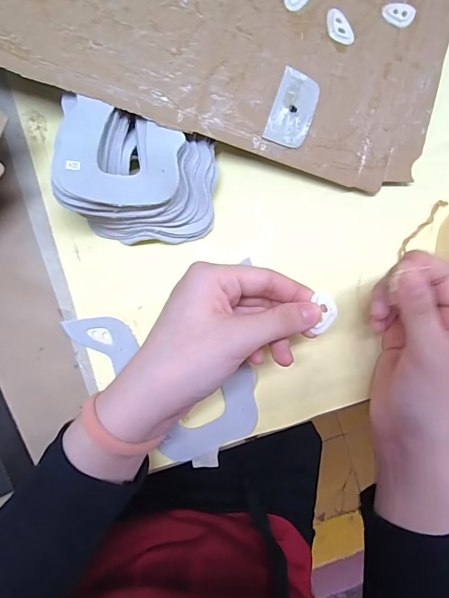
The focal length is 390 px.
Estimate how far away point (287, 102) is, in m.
0.266
